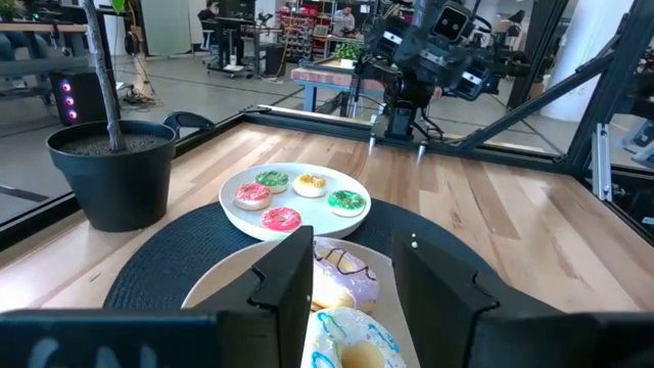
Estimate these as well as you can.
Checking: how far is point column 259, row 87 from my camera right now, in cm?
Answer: 460.0 cm
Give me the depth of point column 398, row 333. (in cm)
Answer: 26.2 cm
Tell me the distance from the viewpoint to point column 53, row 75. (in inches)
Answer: 111.8 in
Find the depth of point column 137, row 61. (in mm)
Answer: 4409 mm
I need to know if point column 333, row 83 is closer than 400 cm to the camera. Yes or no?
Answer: yes
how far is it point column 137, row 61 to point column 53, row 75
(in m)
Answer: 1.733 m
